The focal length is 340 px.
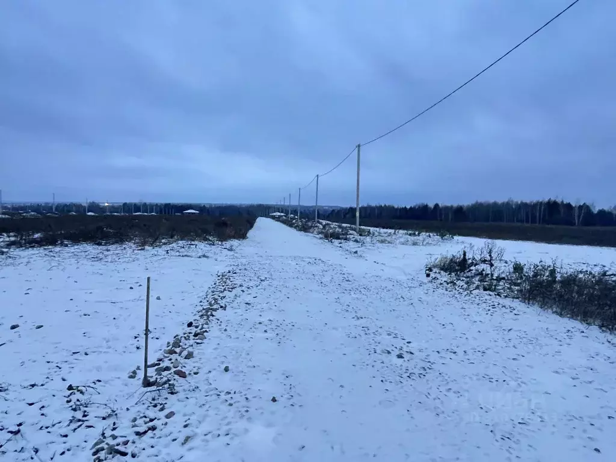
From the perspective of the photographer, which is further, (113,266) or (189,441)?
(113,266)

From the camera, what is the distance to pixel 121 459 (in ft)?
10.1

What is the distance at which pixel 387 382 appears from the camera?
4.78 meters

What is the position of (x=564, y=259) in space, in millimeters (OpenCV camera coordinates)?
(10773, 1200, 14266)

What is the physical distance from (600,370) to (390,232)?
24.5 m

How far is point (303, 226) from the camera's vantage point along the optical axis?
133ft

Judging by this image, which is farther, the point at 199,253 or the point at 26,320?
the point at 199,253

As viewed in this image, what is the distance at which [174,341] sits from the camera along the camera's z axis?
5590 millimetres

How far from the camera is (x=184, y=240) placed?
1944cm

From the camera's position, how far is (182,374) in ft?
15.0

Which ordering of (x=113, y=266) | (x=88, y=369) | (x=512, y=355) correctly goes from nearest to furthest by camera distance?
(x=88, y=369) < (x=512, y=355) < (x=113, y=266)

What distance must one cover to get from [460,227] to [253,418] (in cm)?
5062

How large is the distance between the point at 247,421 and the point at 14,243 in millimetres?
18348

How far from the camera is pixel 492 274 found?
10.8 m

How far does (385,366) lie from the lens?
5.25m

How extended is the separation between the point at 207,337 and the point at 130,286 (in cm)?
455

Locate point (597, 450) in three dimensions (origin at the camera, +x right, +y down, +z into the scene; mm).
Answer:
(3047, 2313, 3574)

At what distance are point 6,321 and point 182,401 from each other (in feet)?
15.6

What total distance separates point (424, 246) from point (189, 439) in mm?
19203

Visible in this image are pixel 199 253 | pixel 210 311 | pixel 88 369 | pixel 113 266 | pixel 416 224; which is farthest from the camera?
pixel 416 224

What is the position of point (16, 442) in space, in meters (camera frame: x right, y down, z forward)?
(-2.75, 2.00, 3.21)

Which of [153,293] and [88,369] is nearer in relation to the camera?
[88,369]

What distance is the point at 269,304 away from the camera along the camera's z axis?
812 centimetres
